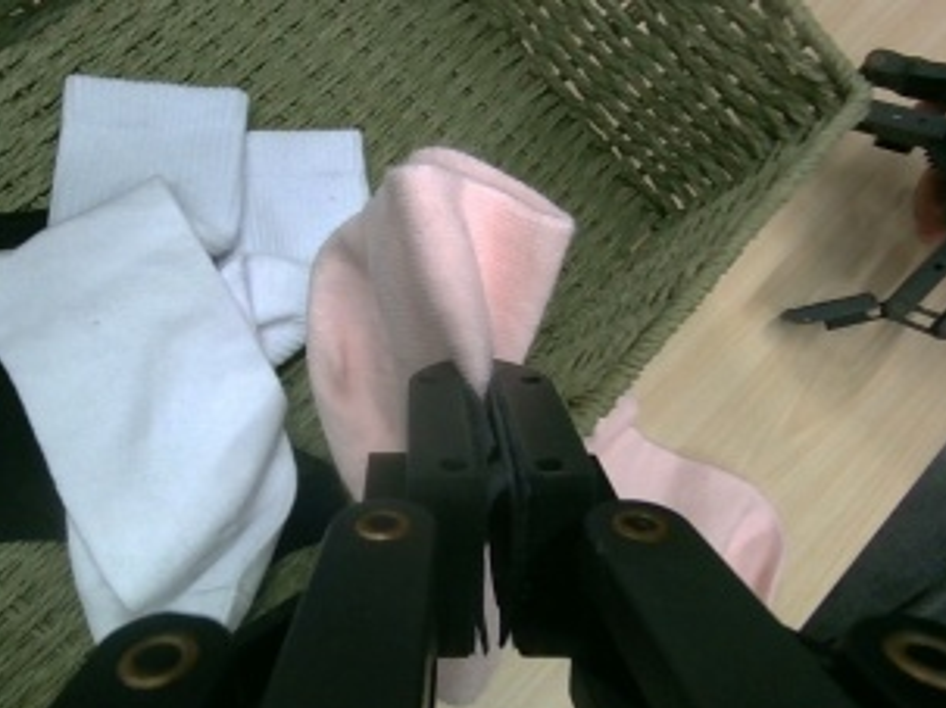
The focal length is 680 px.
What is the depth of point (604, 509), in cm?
7.5
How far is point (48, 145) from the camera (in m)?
0.263
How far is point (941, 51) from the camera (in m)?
0.395
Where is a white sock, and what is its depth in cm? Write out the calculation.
Pixel: (104, 313)
Opposite edges: (48, 461), (265, 365)
Apparent size = √((265 - 48)² + (461 - 365)²) = 237 px
Actual size ≈ 7.9 cm
Distance = focal length · actual size / apparent size = 680 · 7.9 / 237 = 22.7 cm
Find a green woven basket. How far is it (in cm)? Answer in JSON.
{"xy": [660, 107], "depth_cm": 28.2}
